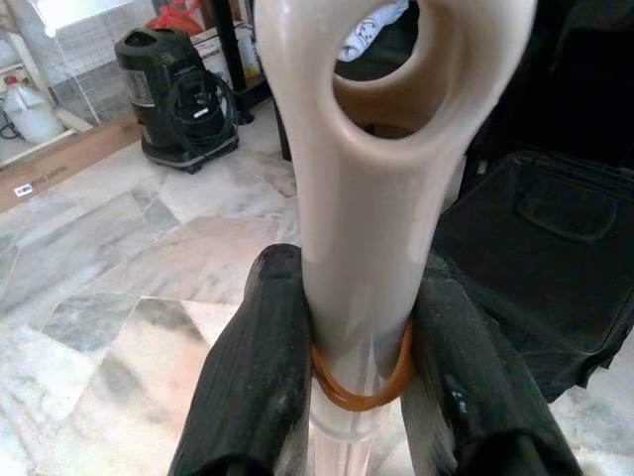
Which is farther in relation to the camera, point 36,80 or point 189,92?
point 36,80

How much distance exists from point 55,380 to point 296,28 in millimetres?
1090

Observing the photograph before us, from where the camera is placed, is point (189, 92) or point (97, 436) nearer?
point (97, 436)

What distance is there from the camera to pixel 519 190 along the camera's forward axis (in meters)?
0.882

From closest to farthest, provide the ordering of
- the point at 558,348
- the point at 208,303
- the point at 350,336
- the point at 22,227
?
the point at 350,336, the point at 558,348, the point at 208,303, the point at 22,227

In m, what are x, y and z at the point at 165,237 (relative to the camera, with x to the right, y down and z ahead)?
(-0.458, 0.001, 1.192)

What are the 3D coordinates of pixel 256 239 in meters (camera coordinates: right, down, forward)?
(-0.186, 0.007, 1.161)

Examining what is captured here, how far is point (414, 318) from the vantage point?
74mm

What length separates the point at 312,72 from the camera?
0.251ft

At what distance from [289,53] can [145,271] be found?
114.8 cm

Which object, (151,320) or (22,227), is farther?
(22,227)

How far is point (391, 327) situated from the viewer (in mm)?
71

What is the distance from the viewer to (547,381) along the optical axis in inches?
29.38

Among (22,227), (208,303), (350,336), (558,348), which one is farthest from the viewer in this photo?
(22,227)

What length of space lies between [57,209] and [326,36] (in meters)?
1.507

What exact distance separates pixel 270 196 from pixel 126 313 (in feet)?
1.756

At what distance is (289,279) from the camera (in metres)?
0.077

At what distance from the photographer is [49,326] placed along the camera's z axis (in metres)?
1.007

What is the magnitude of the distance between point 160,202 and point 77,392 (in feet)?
2.007

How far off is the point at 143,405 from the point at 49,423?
19.5cm

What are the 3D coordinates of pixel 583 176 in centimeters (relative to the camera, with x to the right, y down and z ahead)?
(58.7, -13.6, 89.7)

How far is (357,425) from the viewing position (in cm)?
10.0

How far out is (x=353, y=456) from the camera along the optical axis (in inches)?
4.64
